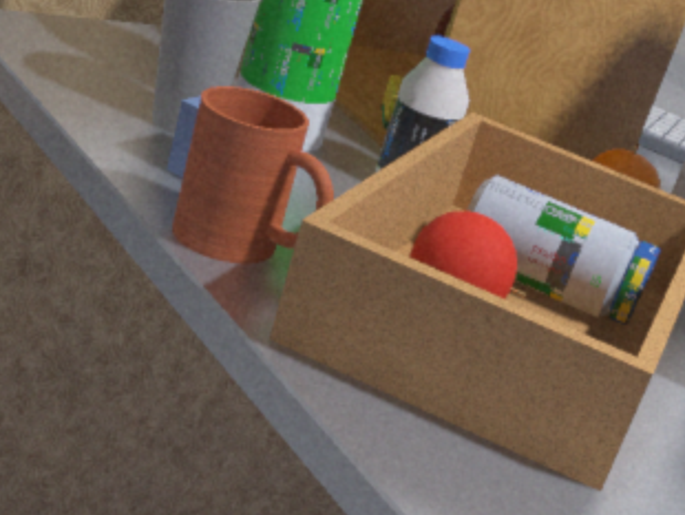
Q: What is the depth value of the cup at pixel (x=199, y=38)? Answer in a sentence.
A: From the viewpoint of this photo, the cup at pixel (x=199, y=38) is 84.7 cm away.
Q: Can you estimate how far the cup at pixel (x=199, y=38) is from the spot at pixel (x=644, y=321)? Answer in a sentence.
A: The segment joining the spot at pixel (x=644, y=321) and the cup at pixel (x=199, y=38) has a length of 37.2 cm.
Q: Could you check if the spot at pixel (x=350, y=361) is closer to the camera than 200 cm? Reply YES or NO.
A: YES
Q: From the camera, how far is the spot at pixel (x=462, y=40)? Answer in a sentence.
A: The camera sees the spot at pixel (x=462, y=40) at a depth of 90.6 cm.
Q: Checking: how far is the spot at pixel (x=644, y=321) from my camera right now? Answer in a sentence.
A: By my estimate, the spot at pixel (x=644, y=321) is 80.3 cm from the camera.
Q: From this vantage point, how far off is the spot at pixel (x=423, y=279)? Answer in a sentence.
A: Along the camera's viewing axis, the spot at pixel (x=423, y=279) is 60.6 cm out.
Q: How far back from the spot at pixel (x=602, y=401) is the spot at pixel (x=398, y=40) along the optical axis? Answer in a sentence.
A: With the spot at pixel (x=602, y=401) set to zero depth, the spot at pixel (x=398, y=40) sits at 65.6 cm.
